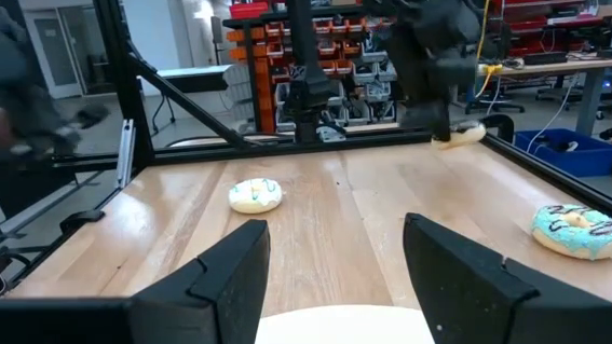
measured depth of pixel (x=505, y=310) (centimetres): 6.1
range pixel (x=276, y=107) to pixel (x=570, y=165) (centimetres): 197.0
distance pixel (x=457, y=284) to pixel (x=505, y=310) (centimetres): 1.5
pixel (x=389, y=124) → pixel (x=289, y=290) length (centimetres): 57.4
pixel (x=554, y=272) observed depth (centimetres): 34.1
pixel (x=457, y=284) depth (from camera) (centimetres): 7.6
